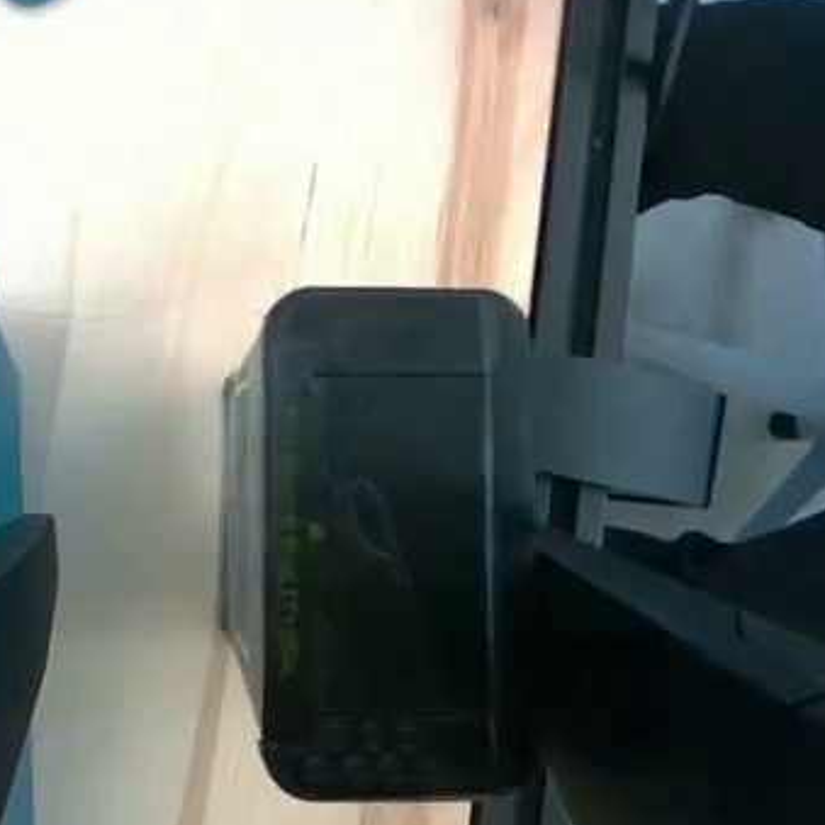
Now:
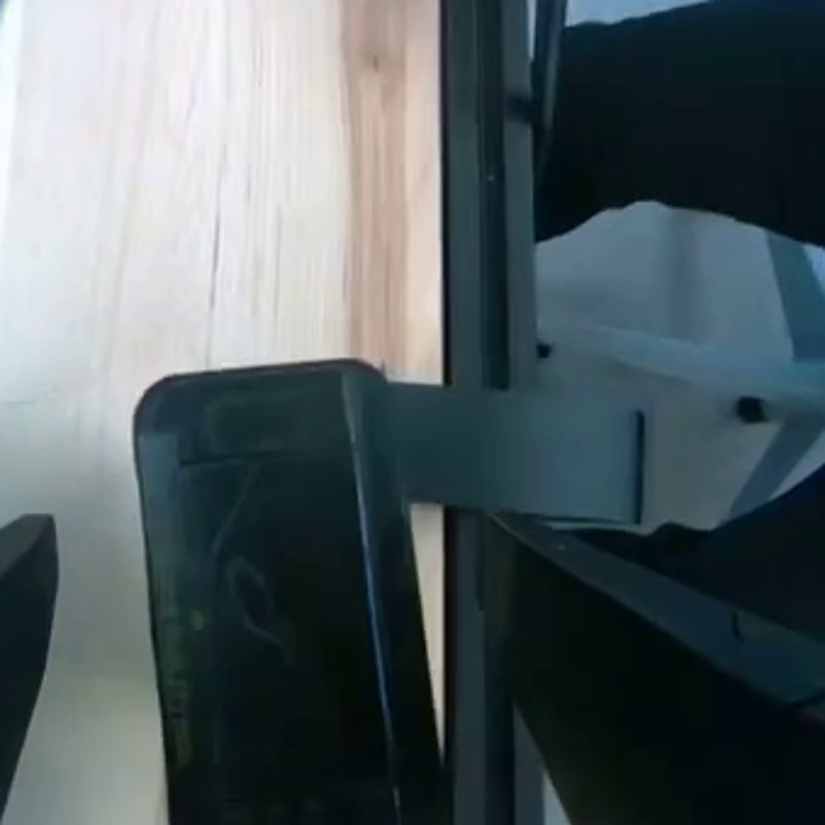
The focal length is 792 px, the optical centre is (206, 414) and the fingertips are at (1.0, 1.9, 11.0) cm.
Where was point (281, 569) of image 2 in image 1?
[400, 493]
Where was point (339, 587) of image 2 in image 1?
[455, 519]
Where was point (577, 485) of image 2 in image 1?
[652, 461]
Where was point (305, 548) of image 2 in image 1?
[426, 475]
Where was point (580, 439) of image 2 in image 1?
[661, 415]
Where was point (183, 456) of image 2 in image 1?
[316, 367]
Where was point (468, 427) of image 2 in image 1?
[552, 390]
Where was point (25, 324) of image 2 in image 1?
[111, 242]
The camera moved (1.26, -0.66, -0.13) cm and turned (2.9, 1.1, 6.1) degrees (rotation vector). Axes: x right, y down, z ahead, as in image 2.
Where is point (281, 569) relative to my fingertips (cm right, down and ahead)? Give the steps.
Same point in image 1: (400, 493)
Lens distortion: small
Without the rotation = (400, 493) rotated by (-2.9, -1.1, -6.1) degrees = (394, 513)
Disparity in x = 394 − 281 = 113 px
Pixels from centre = 394 − 206 = 188 px
Depth = (focal length × move right − pixels from centre × move ahead) ÷ disparity = (792 × 1.26 − 188 × (-0.13)) ÷ 113 = (997.92 − (-24.44)) ÷ 113 = 1022.36 ÷ 113 = 9.0 cm
Right of the camera = (x − centre x) × depth ÷ focal length = (281 − 206) × 9.0 ÷ 792 = 0.9 cm
Down from the camera = (y − centre y) × depth ÷ focal length = (569 − 414) × 9.0 ÷ 792 = 1.8 cm
Offset = (right, down, depth) − fingertips = (0.9, 1.8, 9.0) − (1.0, 1.9, 11.0) = (-0.1, -0.1, -2.0) cm
Between the fingers? yes
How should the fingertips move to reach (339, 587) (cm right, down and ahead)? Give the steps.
Same point in image 1: (455, 519)
Lens distortion: small
Without the rotation = (455, 519) rotated by (-2.9, -1.1, -6.1) degrees = (452, 533)
Disparity in x = 452 − 339 = 113 px
Pixels from centre = 452 − 206 = 246 px
Depth = (focal length × move right − pixels from centre × move ahead) ÷ disparity = (792 × 1.26 − 246 × (-0.13)) ÷ 113 = (997.92 − (-31.98)) ÷ 113 = 1029.9 ÷ 113 = 9.1 cm
Right of the camera = (x − centre x) × depth ÷ focal length = (339 − 206) × 9.1 ÷ 792 = 1.5 cm
Down from the camera = (y − centre y) × depth ÷ focal length = (587 − 414) × 9.1 ÷ 792 = 2.0 cm
Offset = (right, down, depth) − fingertips = (1.5, 2.0, 9.1) − (1.0, 1.9, 11.0) = (0.5, 0.1, -1.9) cm
Between the fingers? yes
